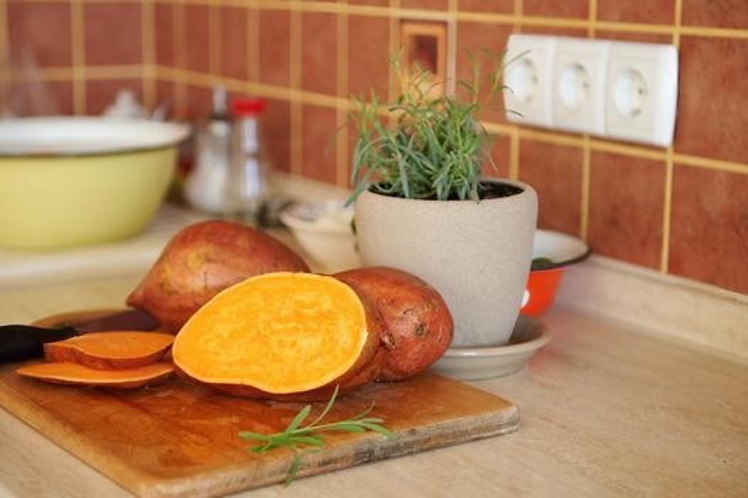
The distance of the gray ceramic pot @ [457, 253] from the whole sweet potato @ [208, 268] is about 18cm.
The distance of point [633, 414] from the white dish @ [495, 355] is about 11cm.
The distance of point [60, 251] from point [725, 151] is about 63cm.
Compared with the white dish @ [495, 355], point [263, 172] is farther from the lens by 54cm.
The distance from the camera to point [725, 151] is 147cm.
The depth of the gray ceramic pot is 139cm.
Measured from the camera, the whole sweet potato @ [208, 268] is 143cm away.
